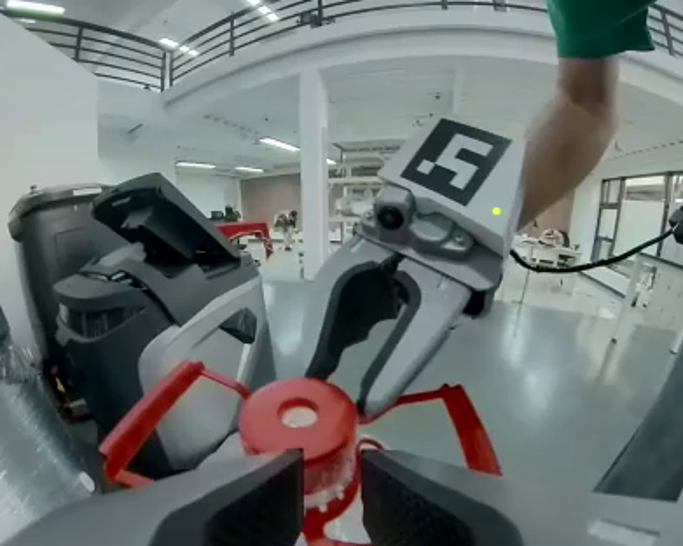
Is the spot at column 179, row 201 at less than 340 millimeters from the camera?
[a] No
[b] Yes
a
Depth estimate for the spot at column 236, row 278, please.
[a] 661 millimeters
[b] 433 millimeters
a
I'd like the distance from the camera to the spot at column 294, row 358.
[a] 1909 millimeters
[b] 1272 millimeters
b
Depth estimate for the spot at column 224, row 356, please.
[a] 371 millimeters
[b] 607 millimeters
b
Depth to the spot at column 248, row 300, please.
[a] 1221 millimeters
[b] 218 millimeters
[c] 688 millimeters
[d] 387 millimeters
c
